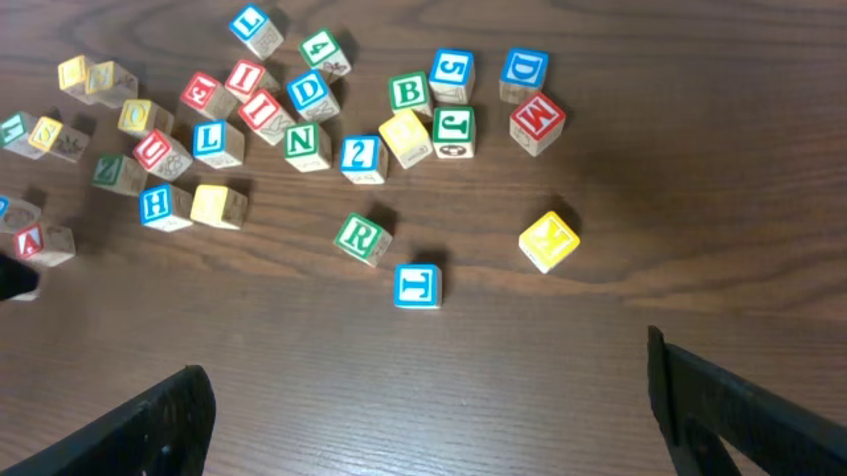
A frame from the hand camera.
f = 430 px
Which way would a fan aimed from the yellow cube at column 219, row 209 at the yellow-topped cube at column 404, row 132 push the air, right or left as seen by the camera?
A. left
B. right
=> B
Of the yellow cube at column 219, row 209 or the yellow-topped cube at column 404, row 132, which would a right-moving sweep hit last?
A. the yellow-topped cube
B. the yellow cube
=> A
When handing tools across in bottom-to-top image order, which of the blue-topped cube at column 416, row 278 or the yellow-topped cube at column 404, row 132 passes over first?
A. the yellow-topped cube
B. the blue-topped cube
=> B
